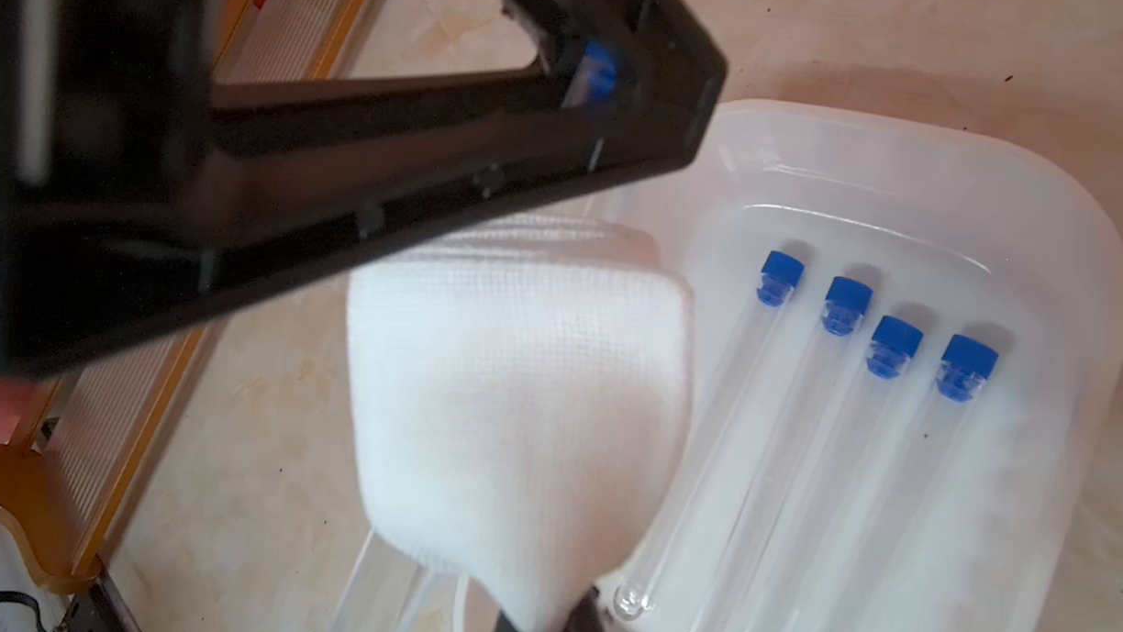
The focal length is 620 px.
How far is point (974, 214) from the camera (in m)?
0.236
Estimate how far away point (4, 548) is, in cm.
54.7
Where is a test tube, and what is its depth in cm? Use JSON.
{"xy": [637, 594], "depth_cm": 26.8}
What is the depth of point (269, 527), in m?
0.396
